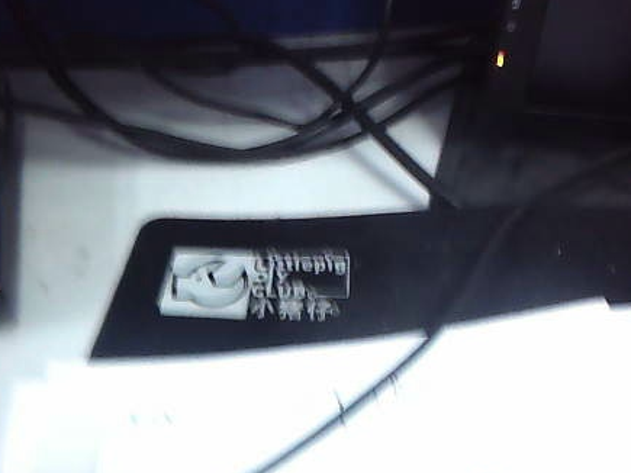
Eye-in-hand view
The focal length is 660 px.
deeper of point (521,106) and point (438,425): point (521,106)
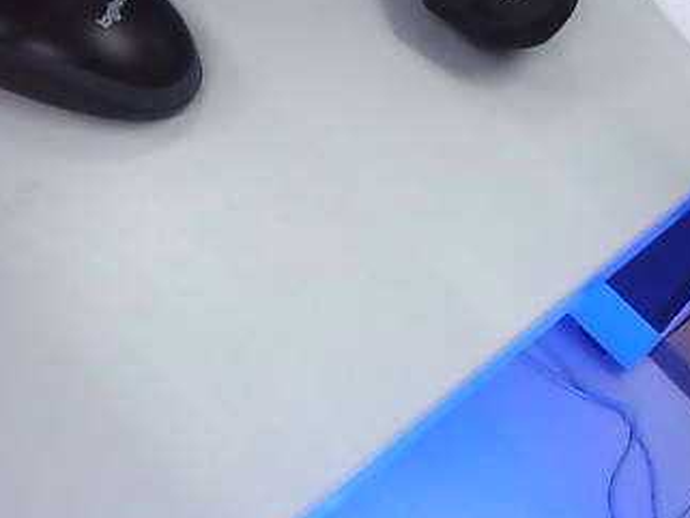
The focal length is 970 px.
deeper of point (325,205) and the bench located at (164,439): point (325,205)
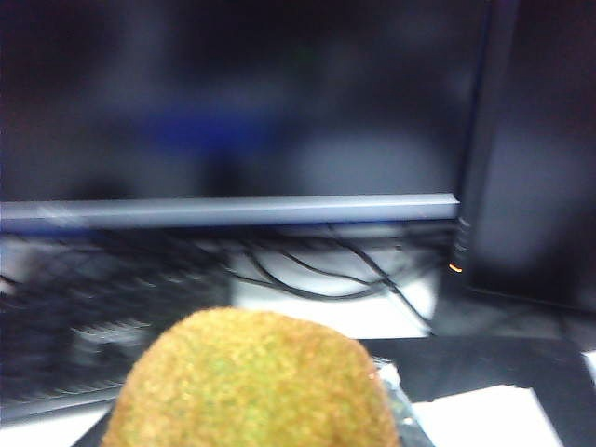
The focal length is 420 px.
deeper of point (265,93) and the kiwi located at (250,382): point (265,93)
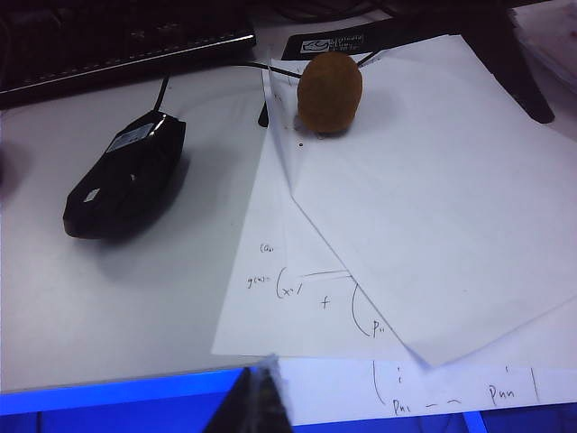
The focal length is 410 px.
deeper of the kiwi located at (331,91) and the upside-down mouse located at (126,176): the kiwi
